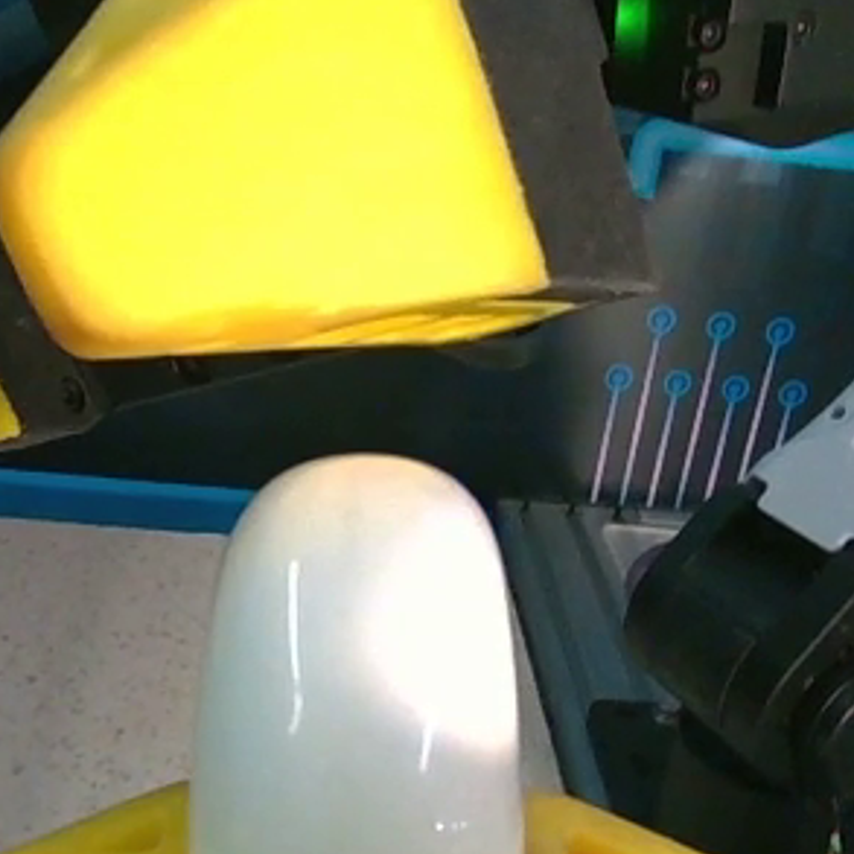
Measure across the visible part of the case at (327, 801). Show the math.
Real size ≈ 2.0 cm
Edge pixels: (190, 801), (523, 801)
Size in the image = 523 - 190 = 333 px
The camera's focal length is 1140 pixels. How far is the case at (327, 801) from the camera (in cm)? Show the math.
Depth = focal length × real size / size in the image = 1140 × 2.0 / 333 = 6.8 cm
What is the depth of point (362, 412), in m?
0.700
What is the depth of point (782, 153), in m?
0.636
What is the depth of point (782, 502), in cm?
37.4
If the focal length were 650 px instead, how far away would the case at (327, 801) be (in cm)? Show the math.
Depth = focal length × real size / size in the image = 650 × 2.0 / 333 = 3.9 cm
